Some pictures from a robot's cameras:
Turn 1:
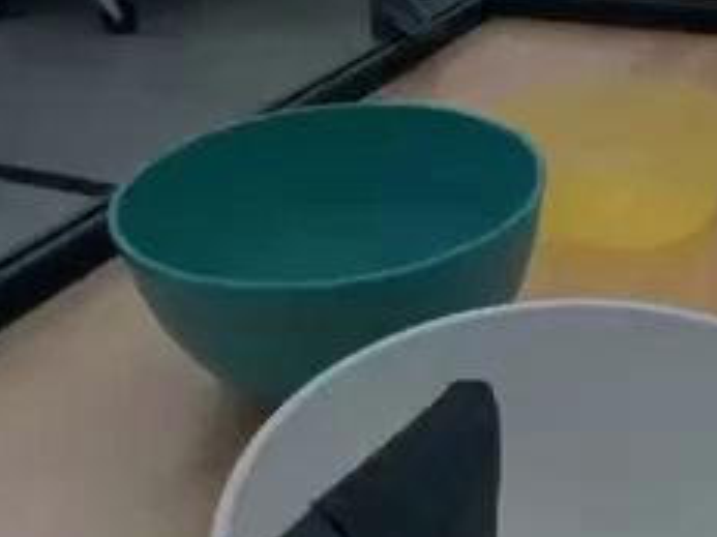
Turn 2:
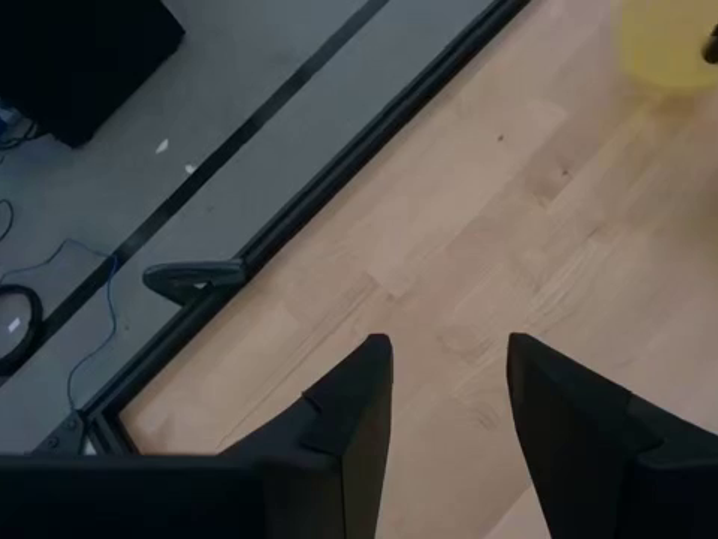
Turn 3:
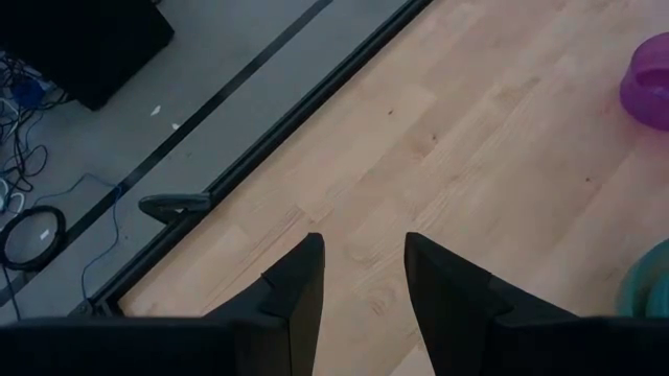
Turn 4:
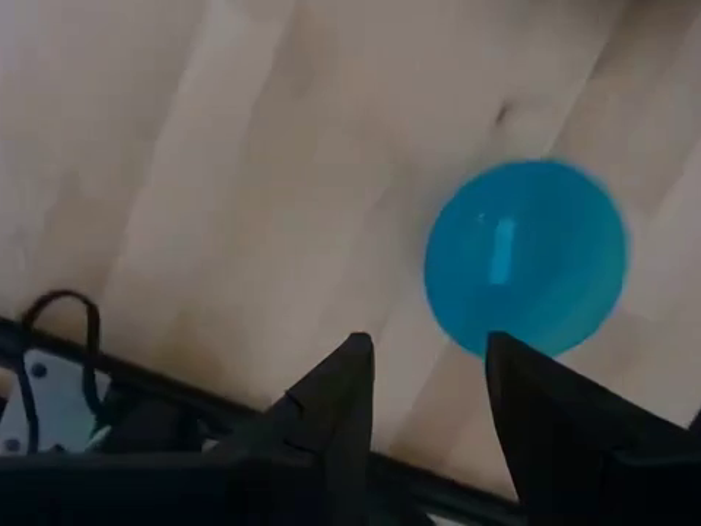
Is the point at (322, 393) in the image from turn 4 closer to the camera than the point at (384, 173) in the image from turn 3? Yes
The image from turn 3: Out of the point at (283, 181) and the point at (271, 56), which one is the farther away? The point at (271, 56)
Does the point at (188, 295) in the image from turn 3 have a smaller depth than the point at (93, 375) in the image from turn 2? Yes
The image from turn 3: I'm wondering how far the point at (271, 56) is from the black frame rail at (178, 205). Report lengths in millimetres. 1359 mm
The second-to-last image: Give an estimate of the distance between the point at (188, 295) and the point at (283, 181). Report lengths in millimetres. 186 mm
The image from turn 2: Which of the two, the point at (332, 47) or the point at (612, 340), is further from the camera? The point at (332, 47)
